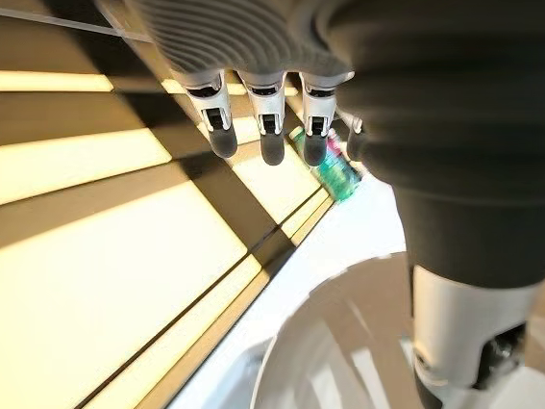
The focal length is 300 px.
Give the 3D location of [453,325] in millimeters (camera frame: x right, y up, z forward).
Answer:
(40, -27, 64)

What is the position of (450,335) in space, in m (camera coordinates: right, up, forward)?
(0.040, -0.030, 0.066)

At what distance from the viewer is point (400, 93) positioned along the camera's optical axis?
0.06 meters

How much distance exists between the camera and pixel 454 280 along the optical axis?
60mm

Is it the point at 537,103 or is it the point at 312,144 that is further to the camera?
the point at 312,144

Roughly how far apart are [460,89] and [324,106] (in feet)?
0.35

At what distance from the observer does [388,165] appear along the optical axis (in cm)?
6.1

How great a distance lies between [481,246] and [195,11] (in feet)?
0.27

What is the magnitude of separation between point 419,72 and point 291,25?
30 mm

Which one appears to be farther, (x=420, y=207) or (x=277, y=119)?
(x=277, y=119)

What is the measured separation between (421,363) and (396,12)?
0.08 meters

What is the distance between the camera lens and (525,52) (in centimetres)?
4.4

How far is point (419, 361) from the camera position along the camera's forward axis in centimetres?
7.6

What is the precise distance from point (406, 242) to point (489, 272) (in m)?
0.02

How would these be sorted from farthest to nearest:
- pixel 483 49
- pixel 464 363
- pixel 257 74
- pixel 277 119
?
pixel 277 119, pixel 257 74, pixel 464 363, pixel 483 49

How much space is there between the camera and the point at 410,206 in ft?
0.20

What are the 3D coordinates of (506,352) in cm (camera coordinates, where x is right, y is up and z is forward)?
(5.3, -3.4, 6.5)

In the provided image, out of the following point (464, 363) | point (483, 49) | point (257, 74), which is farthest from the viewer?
point (257, 74)

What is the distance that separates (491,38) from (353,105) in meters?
0.03

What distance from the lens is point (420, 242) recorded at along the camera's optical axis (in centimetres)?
6.3

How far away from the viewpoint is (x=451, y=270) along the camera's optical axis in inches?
2.33

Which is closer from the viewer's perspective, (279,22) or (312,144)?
(279,22)

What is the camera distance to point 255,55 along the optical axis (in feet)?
0.29
